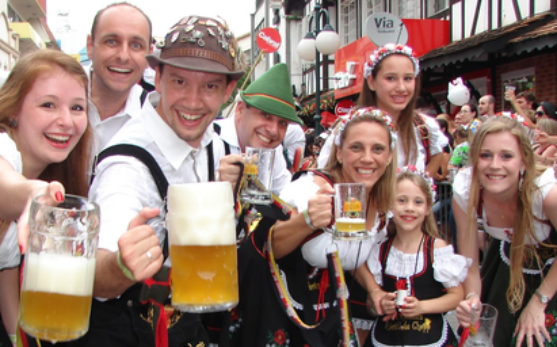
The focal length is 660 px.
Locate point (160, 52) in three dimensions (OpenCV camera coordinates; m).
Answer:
(-0.41, -0.42, 2.29)

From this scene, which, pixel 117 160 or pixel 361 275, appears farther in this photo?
pixel 361 275

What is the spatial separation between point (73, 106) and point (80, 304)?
870mm

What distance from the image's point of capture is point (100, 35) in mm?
3310

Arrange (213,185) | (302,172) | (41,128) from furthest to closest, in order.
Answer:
(302,172) > (41,128) > (213,185)

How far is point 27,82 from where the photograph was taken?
209cm

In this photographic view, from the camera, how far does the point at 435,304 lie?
10.6 ft

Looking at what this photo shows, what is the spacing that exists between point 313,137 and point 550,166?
10.4m

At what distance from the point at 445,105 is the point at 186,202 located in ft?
47.4

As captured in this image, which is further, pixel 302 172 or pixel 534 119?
pixel 534 119

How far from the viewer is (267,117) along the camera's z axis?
317 centimetres

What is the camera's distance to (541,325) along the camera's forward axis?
10.4ft

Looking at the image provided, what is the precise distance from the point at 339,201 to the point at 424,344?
3.76 ft

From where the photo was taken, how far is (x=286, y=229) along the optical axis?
2719 mm

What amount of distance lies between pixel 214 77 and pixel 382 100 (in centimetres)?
178

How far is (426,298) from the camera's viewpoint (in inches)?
130

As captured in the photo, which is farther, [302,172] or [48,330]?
[302,172]

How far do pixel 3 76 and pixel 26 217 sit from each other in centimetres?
172

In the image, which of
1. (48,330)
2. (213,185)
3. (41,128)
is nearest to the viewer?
(48,330)

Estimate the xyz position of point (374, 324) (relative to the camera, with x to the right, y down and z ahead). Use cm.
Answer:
(50, 78, 339)

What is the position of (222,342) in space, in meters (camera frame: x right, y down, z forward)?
(-0.26, 0.78, 3.01)

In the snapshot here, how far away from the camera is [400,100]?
3.85 m

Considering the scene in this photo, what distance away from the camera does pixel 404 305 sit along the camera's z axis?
316 cm
